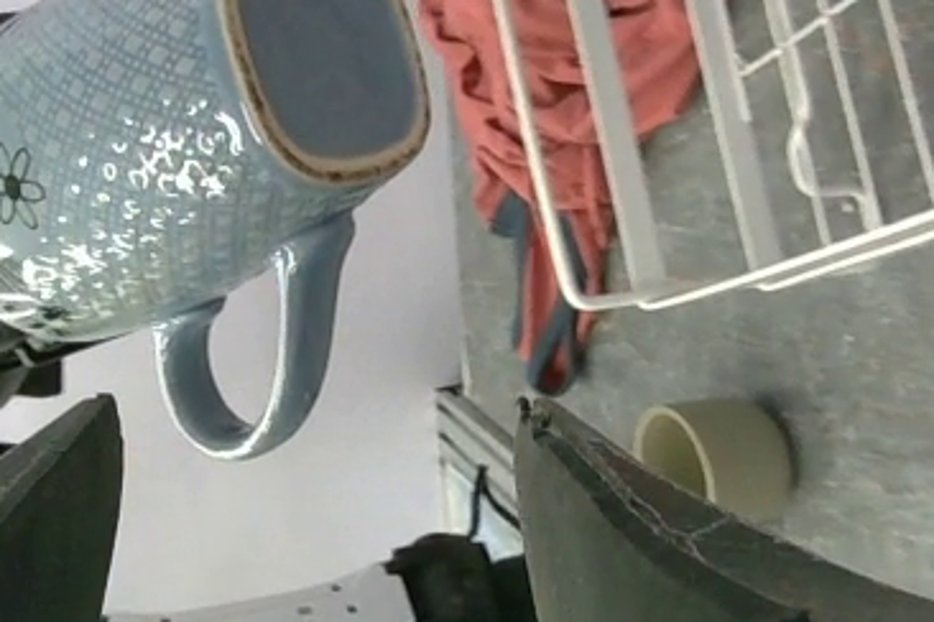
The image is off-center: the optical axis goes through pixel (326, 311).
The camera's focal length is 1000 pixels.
1. x, y, z in inches of the grey-blue mug relative to the camera (x right, y down, z forward)?
(-0.9, -1.1, 6.0)
2. The handle's position minus the fingertip position, in camera axes x right, y down, z forward, units of inches: what is it?
(-0.1, -1.0, 0.9)
3. what's the x/y/z offset of the cup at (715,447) from the fingertips in inches? camera axes: x right, y down, z forward
(7.1, 1.8, 12.0)
